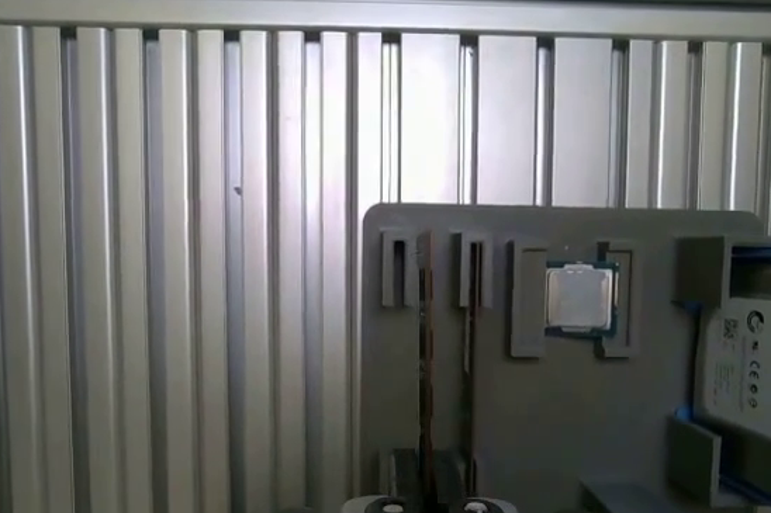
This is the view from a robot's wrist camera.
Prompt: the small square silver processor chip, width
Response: 33 mm

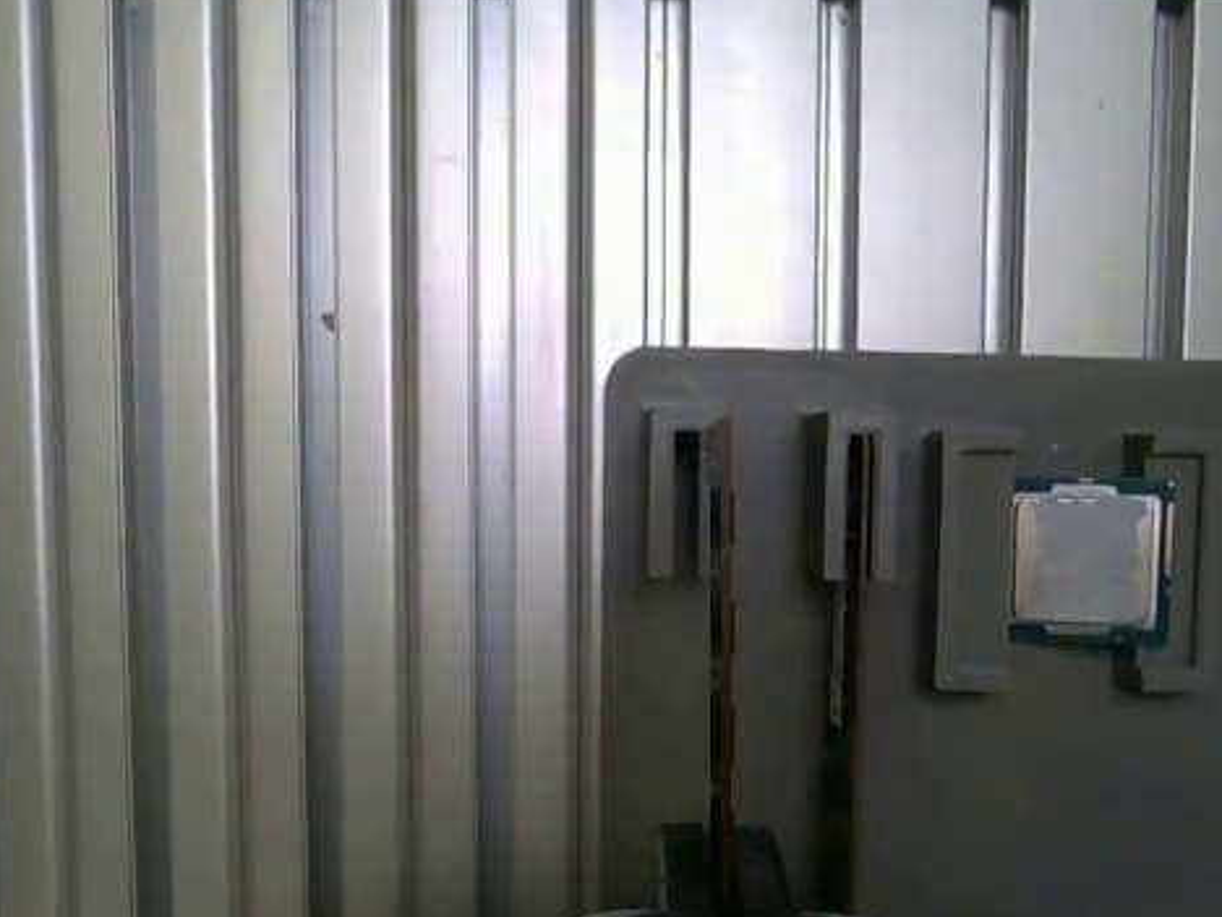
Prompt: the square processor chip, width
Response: 33 mm

